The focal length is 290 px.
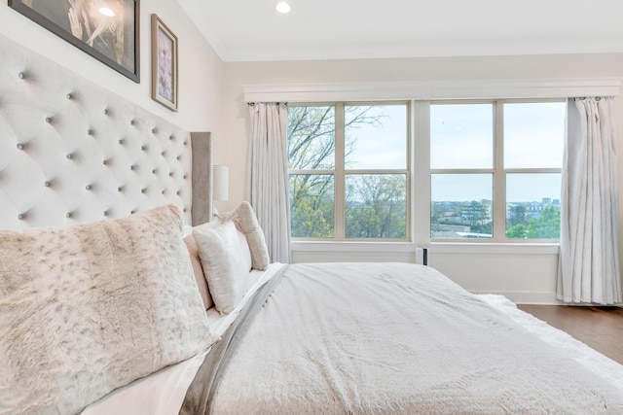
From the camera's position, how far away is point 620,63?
9.36 ft

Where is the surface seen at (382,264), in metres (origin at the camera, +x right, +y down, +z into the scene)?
(0.49, 0.40, 2.02)

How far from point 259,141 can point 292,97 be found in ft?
1.83

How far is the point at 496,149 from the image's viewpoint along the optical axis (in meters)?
3.09

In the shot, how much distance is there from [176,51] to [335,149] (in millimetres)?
1717

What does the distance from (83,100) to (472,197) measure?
332 cm

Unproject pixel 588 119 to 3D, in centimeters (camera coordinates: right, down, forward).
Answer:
(267, -85, 281)

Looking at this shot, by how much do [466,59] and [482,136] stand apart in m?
0.80

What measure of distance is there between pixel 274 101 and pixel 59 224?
89.6 inches

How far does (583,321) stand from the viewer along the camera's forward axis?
8.42 feet

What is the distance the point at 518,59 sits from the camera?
115 inches

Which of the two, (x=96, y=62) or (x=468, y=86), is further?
(x=468, y=86)

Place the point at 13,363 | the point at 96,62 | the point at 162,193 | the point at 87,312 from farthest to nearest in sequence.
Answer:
the point at 162,193 > the point at 96,62 > the point at 87,312 > the point at 13,363

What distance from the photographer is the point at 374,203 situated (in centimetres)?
319

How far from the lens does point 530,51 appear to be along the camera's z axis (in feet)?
9.48

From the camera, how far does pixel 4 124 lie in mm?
908

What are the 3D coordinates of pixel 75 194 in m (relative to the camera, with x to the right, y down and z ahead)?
(-0.94, -0.05, 1.16)

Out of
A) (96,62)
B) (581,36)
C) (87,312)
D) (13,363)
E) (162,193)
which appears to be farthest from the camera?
(581,36)

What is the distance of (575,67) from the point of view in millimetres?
2881

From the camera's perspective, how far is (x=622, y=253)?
113 inches

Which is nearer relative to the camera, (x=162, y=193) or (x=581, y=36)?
(x=162, y=193)

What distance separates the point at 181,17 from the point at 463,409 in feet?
9.12

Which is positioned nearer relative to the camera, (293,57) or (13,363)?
(13,363)
